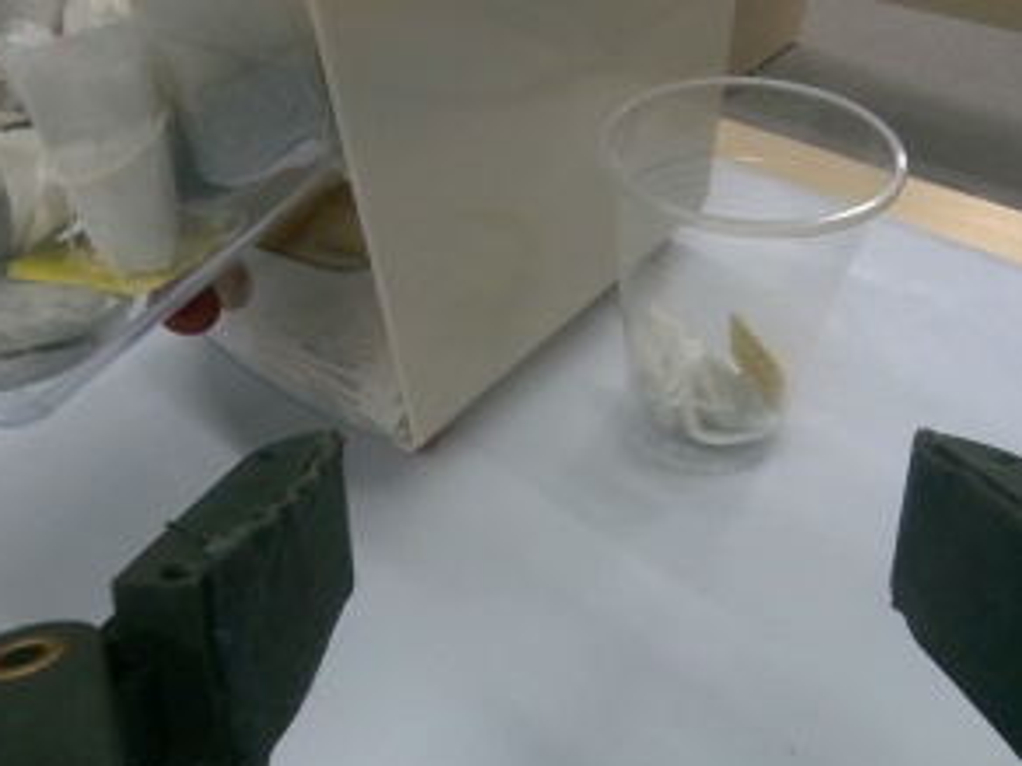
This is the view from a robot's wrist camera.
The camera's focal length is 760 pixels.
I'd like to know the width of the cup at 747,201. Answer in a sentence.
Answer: In reality, the cup at 747,201 is 58 mm wide.
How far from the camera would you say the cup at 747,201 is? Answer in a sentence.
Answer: Relative to the camera, the cup at 747,201 sits at a depth of 231 mm.
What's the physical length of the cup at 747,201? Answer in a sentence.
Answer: Judging from the image, the cup at 747,201 is about 99 mm long.
